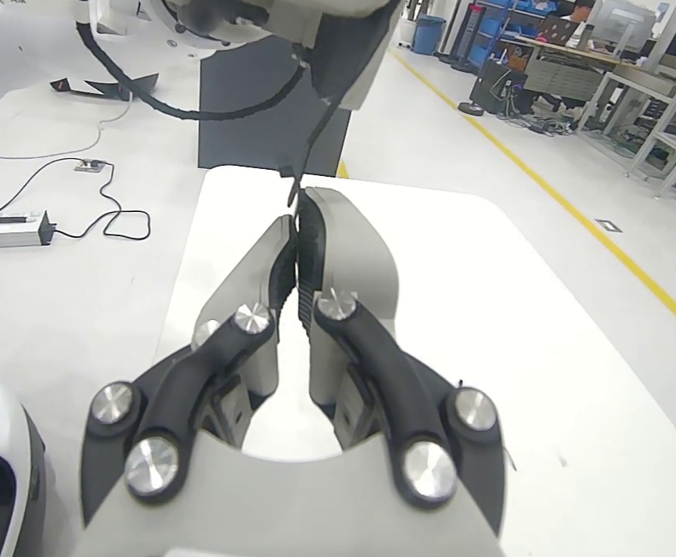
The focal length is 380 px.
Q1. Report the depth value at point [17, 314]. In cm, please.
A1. The depth of point [17, 314] is 108.2cm.

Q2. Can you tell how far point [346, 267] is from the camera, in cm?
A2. The distance from the camera to point [346, 267] is 10.3cm.

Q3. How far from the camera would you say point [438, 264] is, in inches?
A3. The z-distance from the camera to point [438, 264] is 24.4in.

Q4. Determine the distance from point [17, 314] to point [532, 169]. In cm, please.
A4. The actual distance between point [17, 314] and point [532, 169] is close to 314.8cm.

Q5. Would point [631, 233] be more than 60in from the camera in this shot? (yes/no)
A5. Yes

